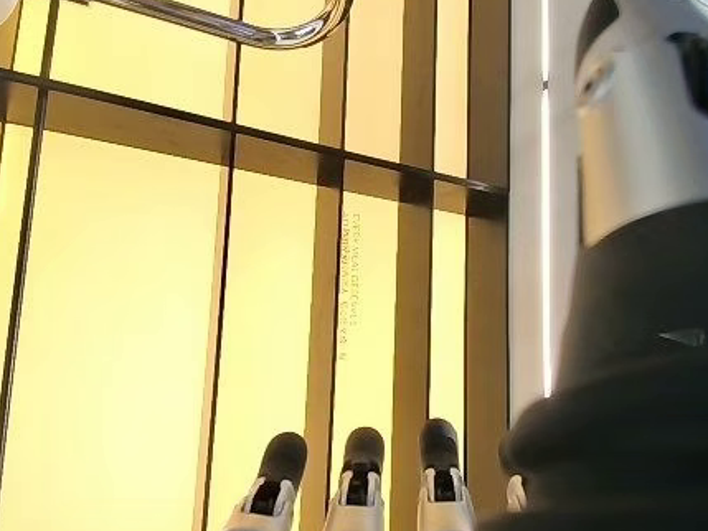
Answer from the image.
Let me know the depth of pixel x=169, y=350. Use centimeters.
67.0 centimeters from the camera.
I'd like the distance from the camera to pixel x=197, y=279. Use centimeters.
Approximately 69.7 centimeters.
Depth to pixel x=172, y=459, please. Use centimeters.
Maybe 64.9 centimeters.
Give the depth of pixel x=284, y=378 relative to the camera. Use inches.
Somewhere near 28.2 inches.
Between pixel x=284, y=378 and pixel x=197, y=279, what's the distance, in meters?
They're about 0.180 meters apart.
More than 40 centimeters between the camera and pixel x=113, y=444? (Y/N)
Y.
